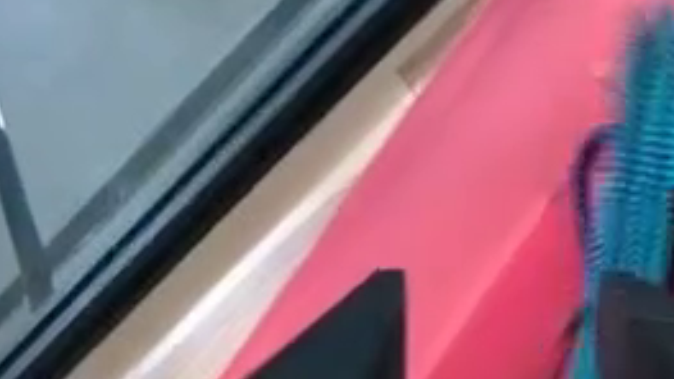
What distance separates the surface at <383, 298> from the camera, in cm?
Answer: 9.5cm
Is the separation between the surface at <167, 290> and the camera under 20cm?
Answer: no
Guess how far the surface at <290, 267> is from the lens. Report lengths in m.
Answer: 0.302m
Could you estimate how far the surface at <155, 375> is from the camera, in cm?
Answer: 32.3cm
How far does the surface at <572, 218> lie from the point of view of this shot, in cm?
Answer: 24.4cm
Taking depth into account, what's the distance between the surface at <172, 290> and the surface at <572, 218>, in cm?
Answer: 16.5cm
